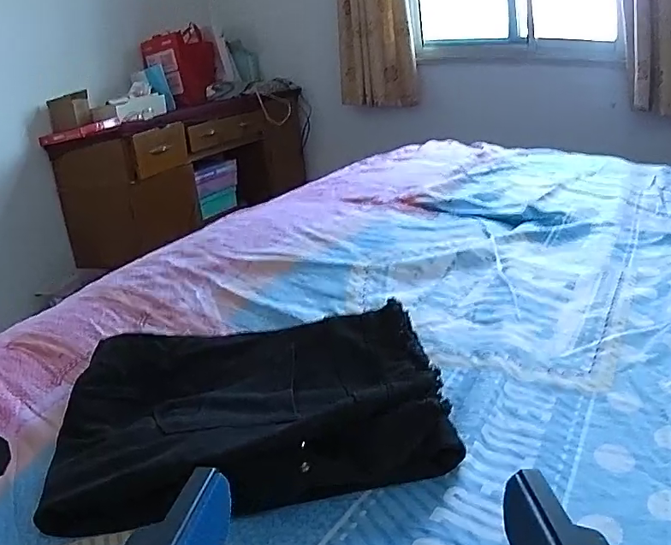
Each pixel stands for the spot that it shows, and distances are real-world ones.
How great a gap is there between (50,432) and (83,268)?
1974 millimetres

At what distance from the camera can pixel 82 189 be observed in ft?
6.48

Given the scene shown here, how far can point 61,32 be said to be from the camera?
1980mm

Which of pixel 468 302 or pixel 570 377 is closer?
pixel 570 377

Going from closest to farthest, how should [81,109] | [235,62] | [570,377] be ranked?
[570,377] → [81,109] → [235,62]

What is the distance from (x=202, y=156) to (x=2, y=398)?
5.904ft

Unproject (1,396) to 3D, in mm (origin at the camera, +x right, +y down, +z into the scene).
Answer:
(-341, 114, 444)

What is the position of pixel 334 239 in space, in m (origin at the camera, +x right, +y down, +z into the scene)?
(-0.002, -0.047, 0.737)

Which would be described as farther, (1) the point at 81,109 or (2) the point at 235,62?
(2) the point at 235,62

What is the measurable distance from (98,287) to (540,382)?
550mm

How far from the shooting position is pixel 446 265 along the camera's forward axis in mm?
645

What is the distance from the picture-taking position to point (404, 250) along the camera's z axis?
0.70 metres

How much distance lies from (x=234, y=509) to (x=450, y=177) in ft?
2.98

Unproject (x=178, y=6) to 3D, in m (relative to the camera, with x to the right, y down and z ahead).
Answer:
(-0.858, -1.472, 2.526)

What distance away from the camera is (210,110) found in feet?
6.99

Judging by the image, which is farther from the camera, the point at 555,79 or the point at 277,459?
the point at 555,79

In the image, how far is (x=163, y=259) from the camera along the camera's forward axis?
692 millimetres

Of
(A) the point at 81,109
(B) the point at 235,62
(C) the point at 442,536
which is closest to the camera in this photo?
(C) the point at 442,536

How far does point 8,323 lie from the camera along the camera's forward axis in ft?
6.29

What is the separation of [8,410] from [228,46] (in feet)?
8.28

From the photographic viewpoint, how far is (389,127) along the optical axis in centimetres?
247.4

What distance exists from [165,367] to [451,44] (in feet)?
7.30

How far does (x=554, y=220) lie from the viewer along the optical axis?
779mm
